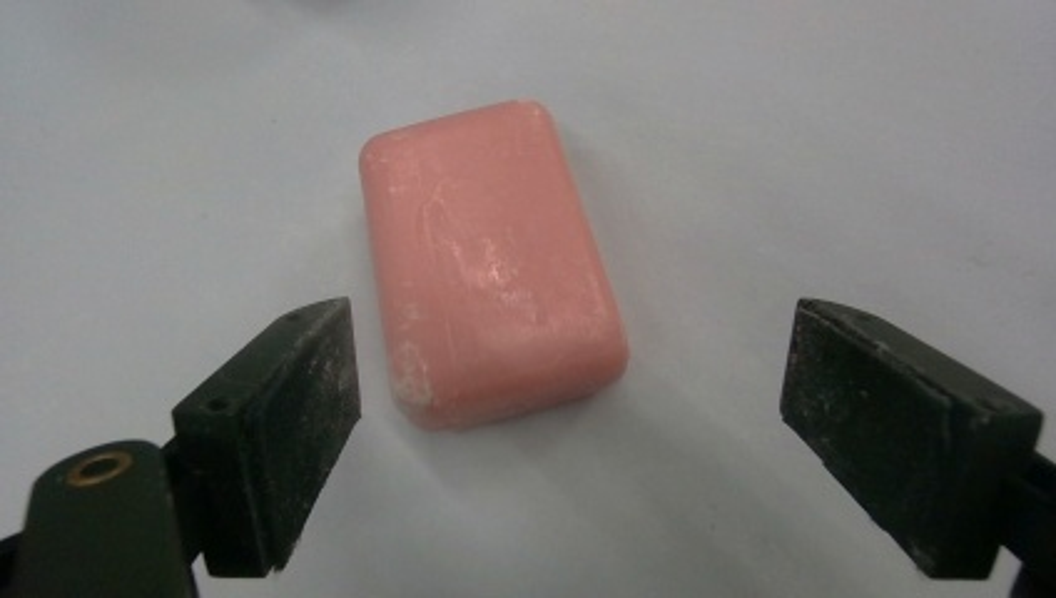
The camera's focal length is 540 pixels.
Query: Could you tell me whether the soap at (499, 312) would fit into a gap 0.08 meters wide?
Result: Yes
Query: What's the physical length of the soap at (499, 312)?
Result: 0.075 meters, roughly.
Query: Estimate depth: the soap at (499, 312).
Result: 0.116 meters.
